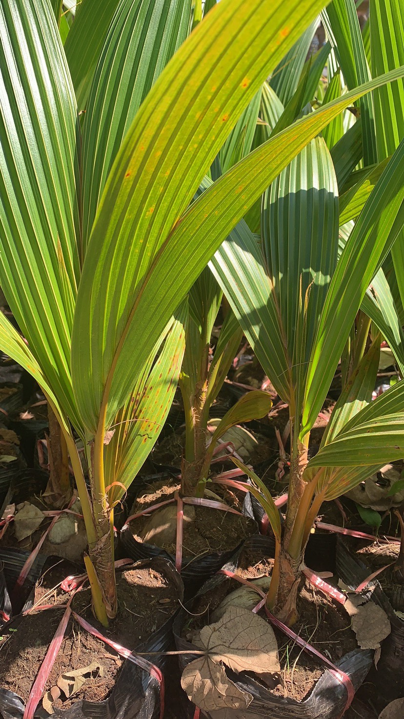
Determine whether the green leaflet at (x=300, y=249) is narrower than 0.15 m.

Yes

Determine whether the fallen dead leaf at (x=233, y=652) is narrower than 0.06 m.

No

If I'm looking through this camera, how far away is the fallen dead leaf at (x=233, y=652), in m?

0.709 m

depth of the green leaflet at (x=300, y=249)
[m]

0.728 m

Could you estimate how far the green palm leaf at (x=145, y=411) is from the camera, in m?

0.739 m

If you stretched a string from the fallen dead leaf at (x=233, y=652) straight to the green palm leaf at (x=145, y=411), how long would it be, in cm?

27.6 cm

